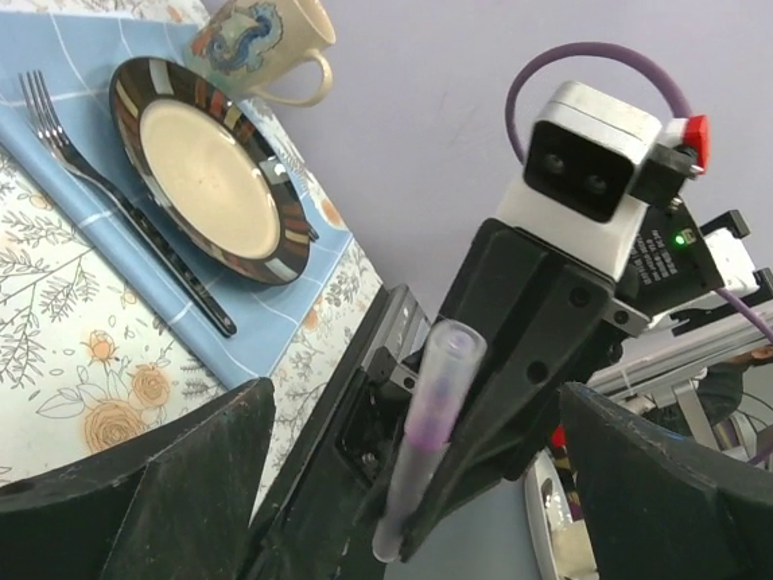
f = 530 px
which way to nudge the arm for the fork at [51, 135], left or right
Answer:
left
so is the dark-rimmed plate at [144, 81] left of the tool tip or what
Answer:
yep
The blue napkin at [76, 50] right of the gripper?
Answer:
nope
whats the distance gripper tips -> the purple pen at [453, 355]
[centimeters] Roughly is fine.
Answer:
3
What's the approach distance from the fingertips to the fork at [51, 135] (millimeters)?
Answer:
237
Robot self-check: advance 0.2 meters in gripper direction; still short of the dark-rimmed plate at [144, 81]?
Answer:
yep
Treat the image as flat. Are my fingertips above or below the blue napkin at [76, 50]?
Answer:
below
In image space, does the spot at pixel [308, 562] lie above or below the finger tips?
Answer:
below
